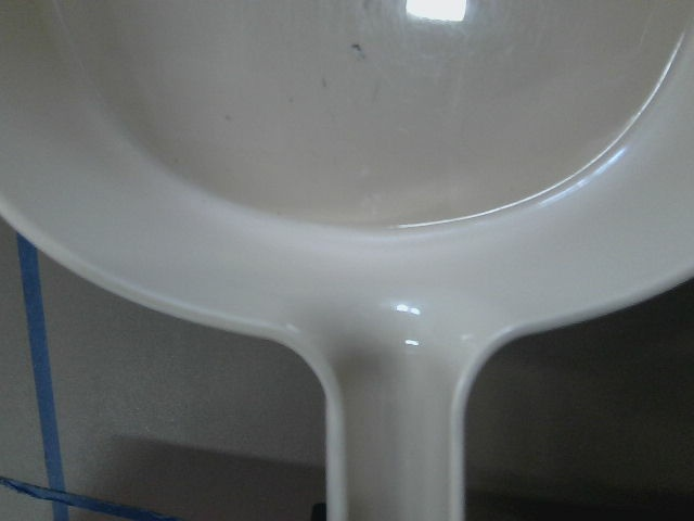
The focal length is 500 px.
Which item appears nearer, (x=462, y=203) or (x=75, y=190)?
(x=75, y=190)

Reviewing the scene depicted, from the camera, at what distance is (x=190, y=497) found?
10.57 inches

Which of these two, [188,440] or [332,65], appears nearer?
[332,65]

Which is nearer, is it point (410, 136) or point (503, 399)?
point (410, 136)

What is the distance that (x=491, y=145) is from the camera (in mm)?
170

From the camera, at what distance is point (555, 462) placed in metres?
0.224

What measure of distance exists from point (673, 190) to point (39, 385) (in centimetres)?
29.4

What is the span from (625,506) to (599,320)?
0.091 meters

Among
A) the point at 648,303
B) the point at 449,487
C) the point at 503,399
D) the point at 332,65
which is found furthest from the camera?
the point at 503,399

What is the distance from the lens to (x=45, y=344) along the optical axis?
0.254m

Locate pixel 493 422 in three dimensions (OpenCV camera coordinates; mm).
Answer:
(65, 70, 223)

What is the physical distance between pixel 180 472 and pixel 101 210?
0.171 meters

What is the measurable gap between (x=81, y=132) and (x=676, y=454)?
260mm

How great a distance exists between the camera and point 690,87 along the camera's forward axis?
15.7 cm

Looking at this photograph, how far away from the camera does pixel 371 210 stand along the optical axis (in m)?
0.173

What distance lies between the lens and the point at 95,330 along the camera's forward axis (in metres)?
0.246

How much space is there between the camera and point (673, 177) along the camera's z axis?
0.491ft

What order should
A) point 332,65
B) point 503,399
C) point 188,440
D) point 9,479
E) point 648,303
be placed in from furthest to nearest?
1. point 9,479
2. point 188,440
3. point 503,399
4. point 648,303
5. point 332,65

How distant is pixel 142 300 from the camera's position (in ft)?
0.427

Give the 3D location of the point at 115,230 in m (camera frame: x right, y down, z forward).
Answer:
(-0.067, -0.009, 0.145)

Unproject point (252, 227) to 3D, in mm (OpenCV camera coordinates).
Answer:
(-32, -12, 167)

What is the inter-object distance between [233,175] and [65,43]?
0.067 metres

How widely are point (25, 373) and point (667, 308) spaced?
0.991ft
